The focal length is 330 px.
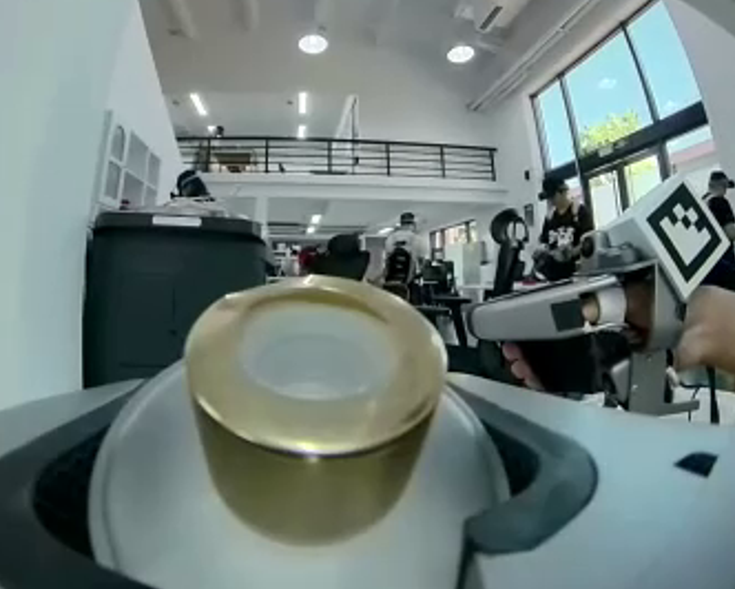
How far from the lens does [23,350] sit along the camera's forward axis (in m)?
0.439

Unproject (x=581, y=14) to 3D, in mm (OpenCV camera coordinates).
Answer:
(3427, -3831, 3551)

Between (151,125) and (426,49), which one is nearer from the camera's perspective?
(151,125)

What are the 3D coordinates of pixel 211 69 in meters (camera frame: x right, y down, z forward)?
(-2.842, -4.149, 4.809)

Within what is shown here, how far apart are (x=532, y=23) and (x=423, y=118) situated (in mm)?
2716

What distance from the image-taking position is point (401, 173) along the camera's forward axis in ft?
20.774

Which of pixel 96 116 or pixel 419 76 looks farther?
pixel 419 76

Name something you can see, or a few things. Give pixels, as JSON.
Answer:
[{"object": "bottle", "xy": [311, 404]}]

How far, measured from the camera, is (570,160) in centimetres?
536.2

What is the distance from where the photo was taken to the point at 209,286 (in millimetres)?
827

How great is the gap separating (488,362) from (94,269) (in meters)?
1.411

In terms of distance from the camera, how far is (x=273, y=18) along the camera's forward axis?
463.5 cm

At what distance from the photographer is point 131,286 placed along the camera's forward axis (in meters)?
0.729

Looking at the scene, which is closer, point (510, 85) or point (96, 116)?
point (96, 116)

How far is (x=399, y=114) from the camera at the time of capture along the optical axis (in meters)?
6.035

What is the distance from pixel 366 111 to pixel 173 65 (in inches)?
154.42

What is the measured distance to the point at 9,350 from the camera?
0.421 m

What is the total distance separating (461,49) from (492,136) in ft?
7.171
